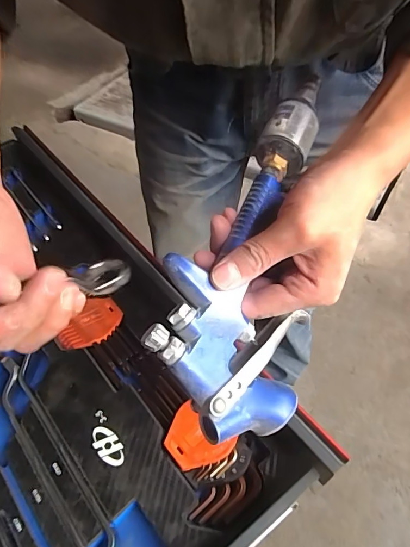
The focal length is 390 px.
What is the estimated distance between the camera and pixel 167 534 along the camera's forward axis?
0.890 ft

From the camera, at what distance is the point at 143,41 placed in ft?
0.99

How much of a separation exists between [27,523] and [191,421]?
144mm

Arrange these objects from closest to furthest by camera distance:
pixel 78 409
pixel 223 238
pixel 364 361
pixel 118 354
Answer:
pixel 223 238 < pixel 78 409 < pixel 118 354 < pixel 364 361

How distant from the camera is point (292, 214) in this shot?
0.22 meters

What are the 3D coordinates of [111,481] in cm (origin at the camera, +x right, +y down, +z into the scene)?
(-7.6, 16.9, 30.0)

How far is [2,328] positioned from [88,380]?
0.19 meters

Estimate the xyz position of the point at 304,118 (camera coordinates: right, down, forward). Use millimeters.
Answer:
(73, -109, 296)

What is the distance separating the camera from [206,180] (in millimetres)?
574

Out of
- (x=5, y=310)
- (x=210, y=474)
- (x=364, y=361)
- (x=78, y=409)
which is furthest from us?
(x=364, y=361)

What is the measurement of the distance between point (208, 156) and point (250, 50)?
9.93 inches

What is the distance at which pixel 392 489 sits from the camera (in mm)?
875

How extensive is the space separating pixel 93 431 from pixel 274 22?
33.3cm

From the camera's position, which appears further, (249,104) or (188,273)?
(249,104)

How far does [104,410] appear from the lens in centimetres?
34.0

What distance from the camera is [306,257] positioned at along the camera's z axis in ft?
0.77

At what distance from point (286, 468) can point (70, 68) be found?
2.41 metres

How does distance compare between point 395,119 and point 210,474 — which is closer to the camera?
point 395,119

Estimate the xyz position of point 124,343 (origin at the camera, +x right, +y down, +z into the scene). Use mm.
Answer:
(-80, 74, 392)

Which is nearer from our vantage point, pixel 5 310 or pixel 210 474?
pixel 5 310

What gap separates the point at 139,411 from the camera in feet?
1.11

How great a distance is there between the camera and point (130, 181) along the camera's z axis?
1905 millimetres

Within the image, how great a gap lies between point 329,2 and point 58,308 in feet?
0.81
